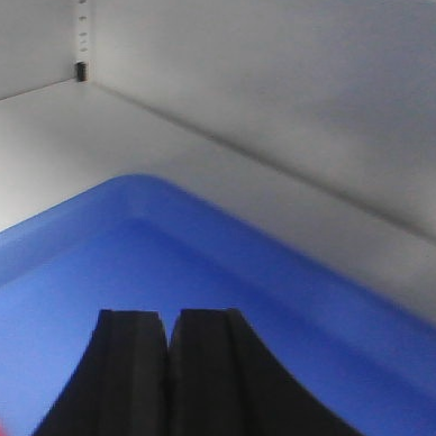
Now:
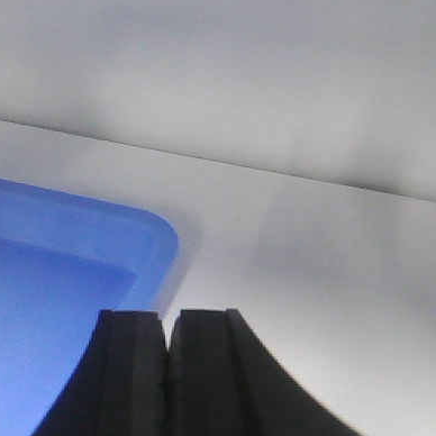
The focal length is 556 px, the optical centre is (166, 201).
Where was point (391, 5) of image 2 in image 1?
out of view
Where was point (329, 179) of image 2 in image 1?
out of view
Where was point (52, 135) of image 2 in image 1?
[361, 215]
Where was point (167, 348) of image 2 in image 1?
on the gripper
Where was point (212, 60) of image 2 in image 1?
out of view
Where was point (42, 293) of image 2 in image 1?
[373, 406]
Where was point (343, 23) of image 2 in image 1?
out of view
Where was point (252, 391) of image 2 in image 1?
on the gripper
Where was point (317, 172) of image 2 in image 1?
out of view
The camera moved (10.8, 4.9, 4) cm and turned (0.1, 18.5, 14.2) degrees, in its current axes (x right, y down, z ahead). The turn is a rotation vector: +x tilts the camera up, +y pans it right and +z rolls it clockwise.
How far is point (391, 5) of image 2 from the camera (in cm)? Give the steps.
Match in image 1: out of view, so can't triangulate
Estimated depth ≈ 37.1 cm
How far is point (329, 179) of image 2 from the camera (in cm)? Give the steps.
Match in image 1: out of view, so can't triangulate
Estimated depth ≈ 44.9 cm
